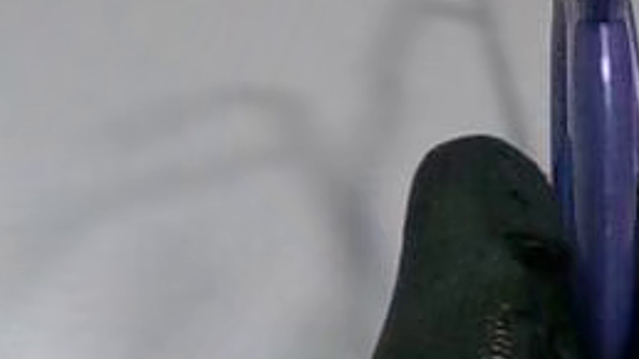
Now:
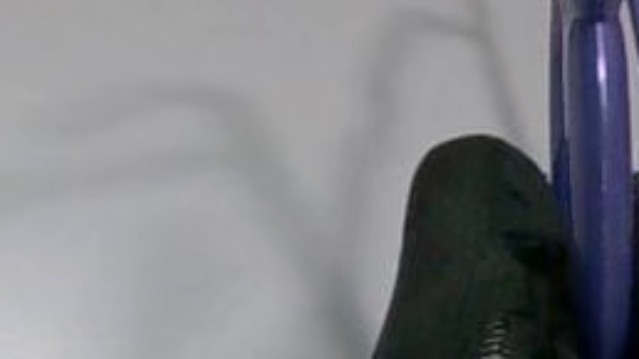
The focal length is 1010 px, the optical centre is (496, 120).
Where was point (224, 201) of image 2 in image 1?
[97, 119]
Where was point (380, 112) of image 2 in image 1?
[251, 34]
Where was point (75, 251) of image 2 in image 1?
out of view
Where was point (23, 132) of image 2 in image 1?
out of view
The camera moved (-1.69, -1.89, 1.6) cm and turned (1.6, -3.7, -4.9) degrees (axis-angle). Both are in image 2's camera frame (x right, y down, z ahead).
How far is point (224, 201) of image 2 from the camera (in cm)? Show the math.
Match in image 1: (97, 119)
Lens distortion: small
Corrected for the turn = (97, 119) rotated by (-1.6, 3.7, 4.9) degrees = (171, 116)
Disparity in y = 116 - 201 = -85 px
Pixels from centre = 116 - 120 = -4 px
Depth = (focal length · move down - pixels from centre · move ahead) / disparity = (1010 · (-1.89) - (-4) · 1.6) / (-85) = (-1908.9 - (-6.4)) / (-85) = -1902.5 / (-85) = 22.4 cm
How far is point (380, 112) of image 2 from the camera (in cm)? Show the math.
Match in image 1: (251, 34)
Lens distortion: small
Corrected for the turn = (251, 34) rotated by (-1.6, 3.7, 4.9) degrees = (326, 46)
Disparity in y = 46 - 112 = -66 px
Pixels from centre = 46 - 120 = -74 px
Depth = (focal length · move down - pixels from centre · move ahead) / disparity = (1010 · (-1.89) - (-74) · 1.6) / (-66) = (-1908.9 - (-118.4)) / (-66) = -1790.5 / (-66) = 27.1 cm
